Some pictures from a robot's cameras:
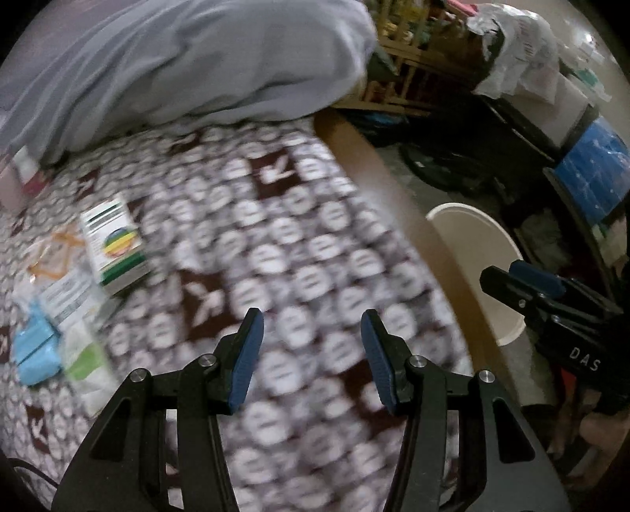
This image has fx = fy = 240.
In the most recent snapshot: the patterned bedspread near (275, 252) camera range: 0.191 metres
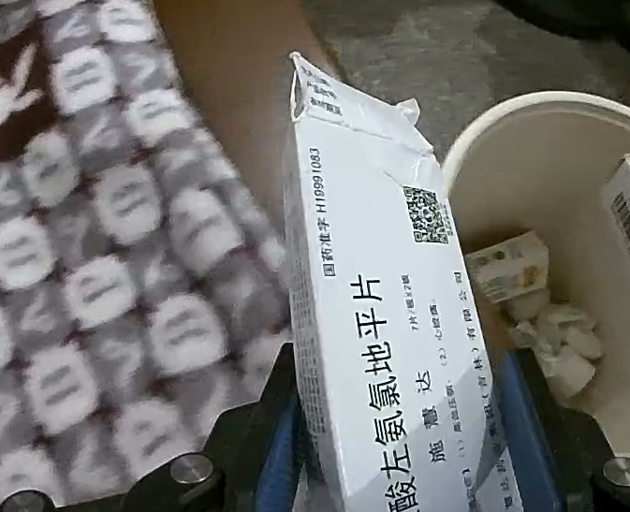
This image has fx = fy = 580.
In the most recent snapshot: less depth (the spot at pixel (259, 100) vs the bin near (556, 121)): The spot at pixel (259, 100)
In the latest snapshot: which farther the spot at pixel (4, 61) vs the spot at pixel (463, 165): The spot at pixel (463, 165)
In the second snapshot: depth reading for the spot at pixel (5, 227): 0.192 metres
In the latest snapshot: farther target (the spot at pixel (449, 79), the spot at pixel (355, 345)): The spot at pixel (449, 79)
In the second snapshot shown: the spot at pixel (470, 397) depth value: 0.107 metres
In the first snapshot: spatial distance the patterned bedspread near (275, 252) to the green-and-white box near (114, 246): 0.145 metres
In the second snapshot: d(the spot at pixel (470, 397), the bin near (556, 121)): 0.335 metres
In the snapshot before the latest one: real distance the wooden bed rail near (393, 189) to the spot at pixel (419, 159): 0.954 metres
